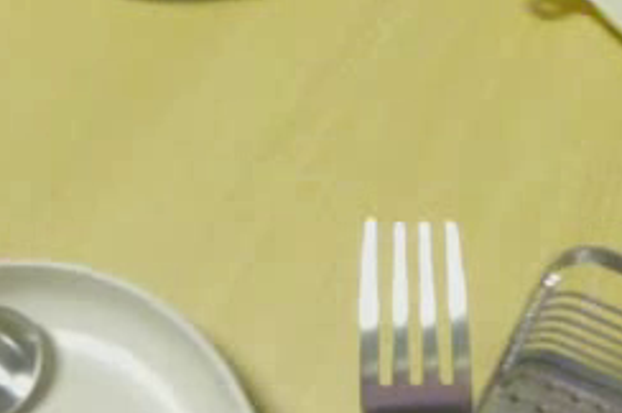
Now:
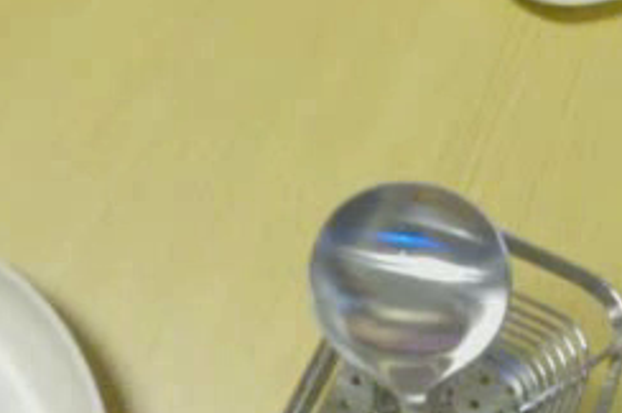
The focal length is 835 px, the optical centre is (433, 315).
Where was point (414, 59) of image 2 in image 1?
[544, 112]
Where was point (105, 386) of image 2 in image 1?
out of view
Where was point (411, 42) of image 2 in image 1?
[541, 95]
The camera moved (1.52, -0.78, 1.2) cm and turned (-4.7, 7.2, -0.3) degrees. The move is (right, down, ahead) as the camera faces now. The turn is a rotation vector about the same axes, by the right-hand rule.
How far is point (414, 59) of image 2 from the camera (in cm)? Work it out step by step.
In image 1: (544, 112)
Lens distortion: too large to triangulate
Depth by eye ≈ 38.5 cm
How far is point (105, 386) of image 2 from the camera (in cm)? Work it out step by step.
In image 1: out of view, so can't triangulate
Depth by eye ≈ 30.4 cm
